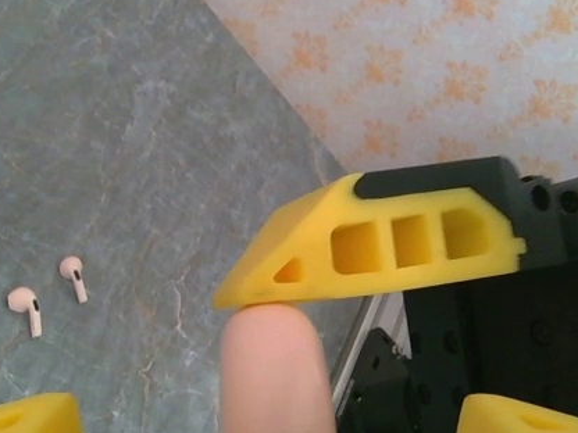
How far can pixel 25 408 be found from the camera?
82 millimetres

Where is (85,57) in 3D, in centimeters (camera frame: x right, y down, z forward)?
(-17.8, -13.9, 46.7)

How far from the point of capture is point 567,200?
141 millimetres

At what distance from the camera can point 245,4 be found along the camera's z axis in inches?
26.44

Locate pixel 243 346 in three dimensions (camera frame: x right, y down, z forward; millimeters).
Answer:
(-8, 24, 99)

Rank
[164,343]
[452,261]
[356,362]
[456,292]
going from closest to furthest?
1. [452,261]
2. [456,292]
3. [164,343]
4. [356,362]

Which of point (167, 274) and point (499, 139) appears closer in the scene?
point (167, 274)

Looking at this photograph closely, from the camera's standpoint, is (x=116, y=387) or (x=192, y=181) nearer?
(x=116, y=387)

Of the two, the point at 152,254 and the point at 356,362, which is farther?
the point at 356,362

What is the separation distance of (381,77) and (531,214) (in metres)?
0.564

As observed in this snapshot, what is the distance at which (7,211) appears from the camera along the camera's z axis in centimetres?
36.0

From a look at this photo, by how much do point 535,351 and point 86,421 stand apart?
28.3 cm

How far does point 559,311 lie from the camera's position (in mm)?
134

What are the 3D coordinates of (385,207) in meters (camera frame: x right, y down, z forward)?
(0.020, -0.002, 0.116)

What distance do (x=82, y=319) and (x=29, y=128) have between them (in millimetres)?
151

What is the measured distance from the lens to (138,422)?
1.182 ft

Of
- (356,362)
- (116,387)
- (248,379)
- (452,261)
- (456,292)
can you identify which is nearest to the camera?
(248,379)

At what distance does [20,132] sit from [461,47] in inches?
18.15

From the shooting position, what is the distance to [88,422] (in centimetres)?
33.1

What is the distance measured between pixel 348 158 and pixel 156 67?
0.302m

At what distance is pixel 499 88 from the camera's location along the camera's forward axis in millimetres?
616

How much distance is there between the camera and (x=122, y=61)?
496 mm

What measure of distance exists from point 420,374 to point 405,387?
0.312 m
